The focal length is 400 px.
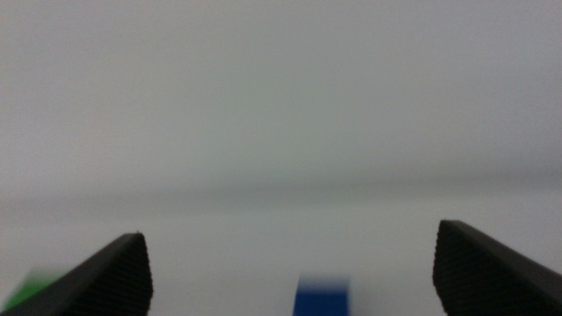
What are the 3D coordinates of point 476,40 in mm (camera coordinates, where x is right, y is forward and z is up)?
(274, 543, 163)

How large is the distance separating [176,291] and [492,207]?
42.5cm

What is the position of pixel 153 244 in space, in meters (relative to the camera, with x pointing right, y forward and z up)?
(-0.174, 0.569, -0.121)

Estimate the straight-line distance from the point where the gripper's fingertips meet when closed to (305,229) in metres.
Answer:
0.444

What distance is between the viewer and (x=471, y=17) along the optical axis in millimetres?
530

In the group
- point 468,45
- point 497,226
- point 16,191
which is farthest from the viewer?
point 16,191

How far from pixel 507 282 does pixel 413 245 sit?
43.8 centimetres

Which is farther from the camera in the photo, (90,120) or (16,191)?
(16,191)

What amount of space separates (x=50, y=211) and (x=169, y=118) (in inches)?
10.34

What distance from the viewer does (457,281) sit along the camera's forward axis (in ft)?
0.343

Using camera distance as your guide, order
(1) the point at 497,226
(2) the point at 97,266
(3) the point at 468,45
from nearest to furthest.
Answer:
(2) the point at 97,266 → (1) the point at 497,226 → (3) the point at 468,45

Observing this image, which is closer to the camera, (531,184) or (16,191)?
(531,184)

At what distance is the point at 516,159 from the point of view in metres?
0.628

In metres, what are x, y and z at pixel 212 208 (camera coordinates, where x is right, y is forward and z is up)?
(-0.101, 0.635, -0.078)

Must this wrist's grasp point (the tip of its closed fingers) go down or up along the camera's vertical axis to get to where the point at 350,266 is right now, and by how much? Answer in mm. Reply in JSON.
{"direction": "down", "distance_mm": 98}

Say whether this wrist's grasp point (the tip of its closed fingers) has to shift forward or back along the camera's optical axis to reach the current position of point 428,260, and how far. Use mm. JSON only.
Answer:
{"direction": "forward", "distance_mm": 357}

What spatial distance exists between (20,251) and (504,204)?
0.686 metres

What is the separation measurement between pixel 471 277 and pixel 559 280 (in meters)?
0.018

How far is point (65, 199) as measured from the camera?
2.398 feet

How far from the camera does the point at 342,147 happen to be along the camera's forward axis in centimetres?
63.8

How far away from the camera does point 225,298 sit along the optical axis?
458mm

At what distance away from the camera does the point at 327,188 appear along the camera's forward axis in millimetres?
681

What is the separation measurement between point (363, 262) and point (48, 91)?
534mm

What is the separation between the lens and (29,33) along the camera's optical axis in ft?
1.894

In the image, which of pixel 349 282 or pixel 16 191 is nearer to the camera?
pixel 349 282

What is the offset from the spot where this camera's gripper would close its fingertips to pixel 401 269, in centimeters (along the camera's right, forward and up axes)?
(14.2, 35.0, -9.6)

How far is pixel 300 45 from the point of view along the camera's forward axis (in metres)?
0.561
